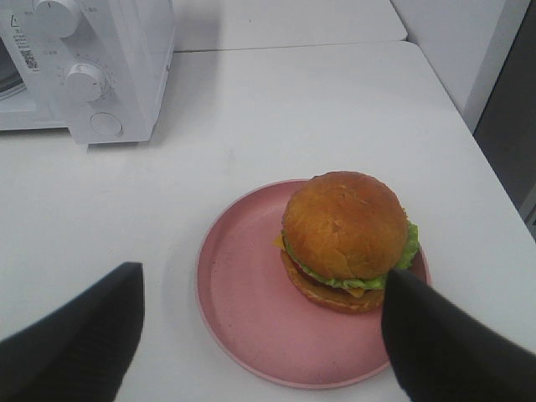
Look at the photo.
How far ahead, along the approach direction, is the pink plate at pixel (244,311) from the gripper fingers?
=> The pink plate at pixel (244,311): 0.195 m.
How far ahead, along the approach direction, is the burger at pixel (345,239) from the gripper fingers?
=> The burger at pixel (345,239): 0.167 m.
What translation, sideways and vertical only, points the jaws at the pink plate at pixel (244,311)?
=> Go 0.017 m left and 0.155 m down.
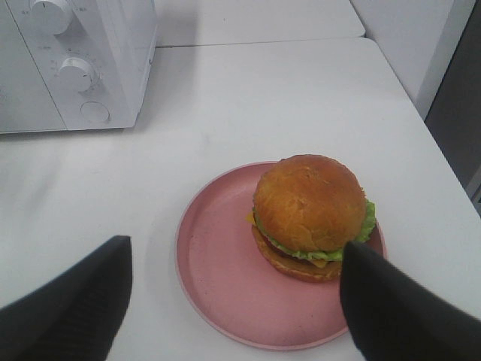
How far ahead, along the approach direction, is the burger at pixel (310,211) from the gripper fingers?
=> The burger at pixel (310,211): 0.168 m.
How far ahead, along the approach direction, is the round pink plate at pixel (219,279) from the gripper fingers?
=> The round pink plate at pixel (219,279): 0.195 m.
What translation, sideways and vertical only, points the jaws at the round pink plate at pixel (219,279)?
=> Go 0.017 m left and 0.155 m down.
